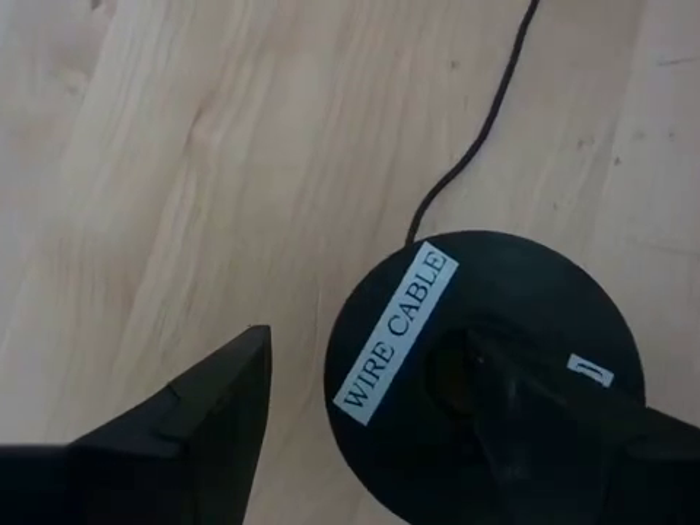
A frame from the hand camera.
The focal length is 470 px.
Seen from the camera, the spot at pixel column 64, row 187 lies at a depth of 155 millimetres.
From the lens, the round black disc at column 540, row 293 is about 104 millimetres away.
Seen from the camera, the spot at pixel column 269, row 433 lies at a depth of 136 millimetres.
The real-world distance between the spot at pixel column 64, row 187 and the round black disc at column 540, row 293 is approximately 151 millimetres.
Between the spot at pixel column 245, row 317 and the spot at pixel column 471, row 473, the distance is 77 millimetres.
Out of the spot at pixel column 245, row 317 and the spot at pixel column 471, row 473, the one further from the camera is the spot at pixel column 245, row 317.
